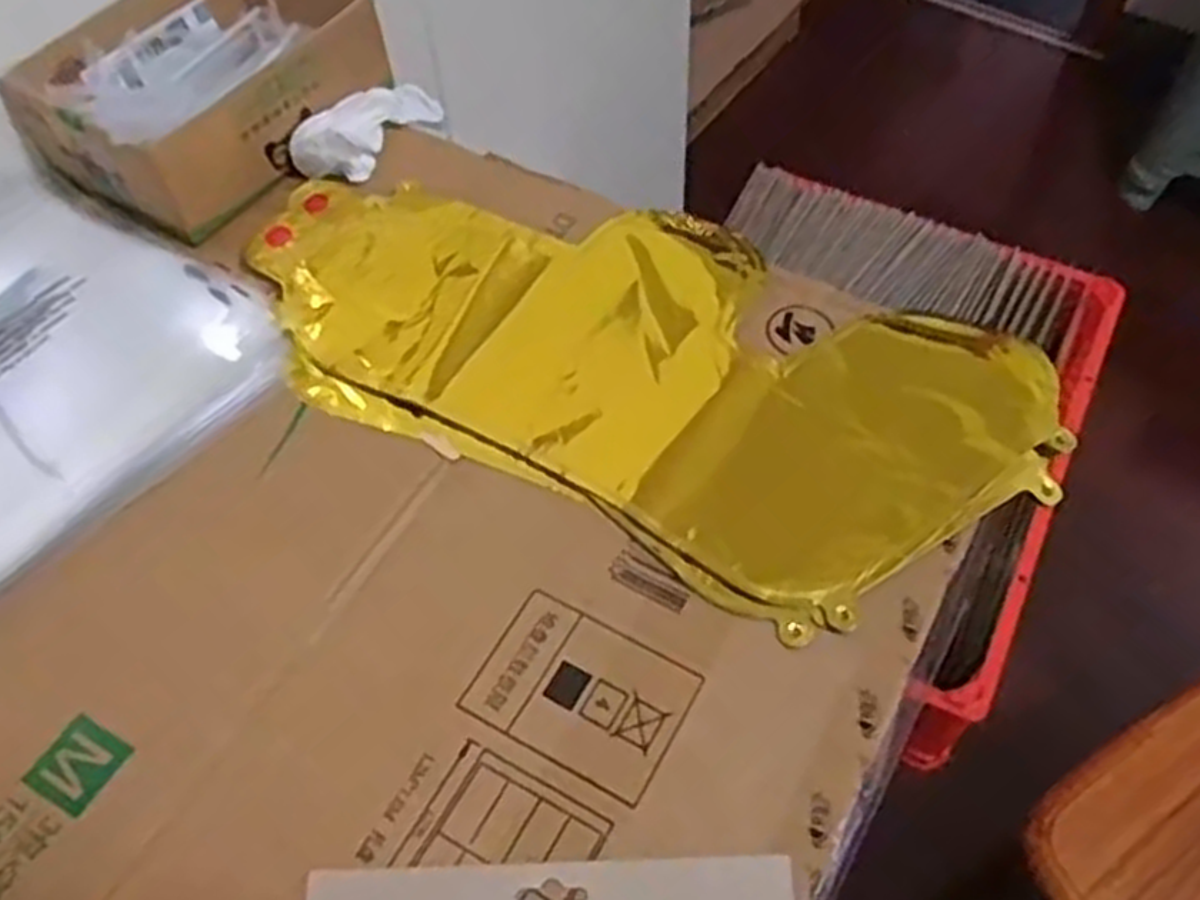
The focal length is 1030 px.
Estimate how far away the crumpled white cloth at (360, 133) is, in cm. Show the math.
Endpoints: (302, 175), (417, 85)
True span ≈ 9.1 cm
Span in the image = √((417 − 302)² + (175 − 85)²) = 146 px
Distance from the camera = focal length × true span ÷ span in the image = 1030 × 9.1 ÷ 146 = 64.2 cm
